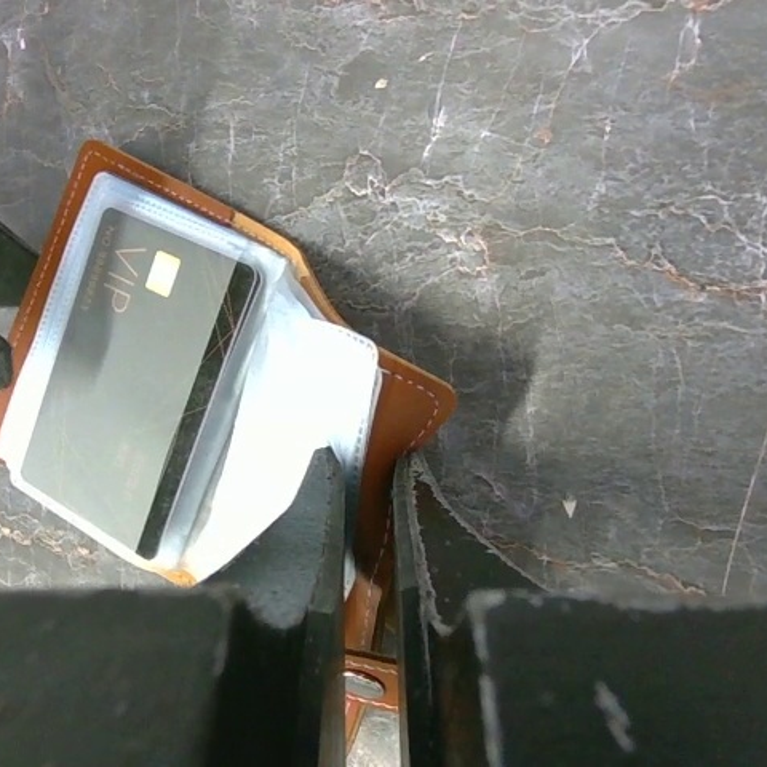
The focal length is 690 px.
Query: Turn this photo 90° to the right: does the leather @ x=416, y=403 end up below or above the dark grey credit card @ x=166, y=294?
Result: Below.
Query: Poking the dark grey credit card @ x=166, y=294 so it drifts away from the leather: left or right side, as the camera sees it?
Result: Right.
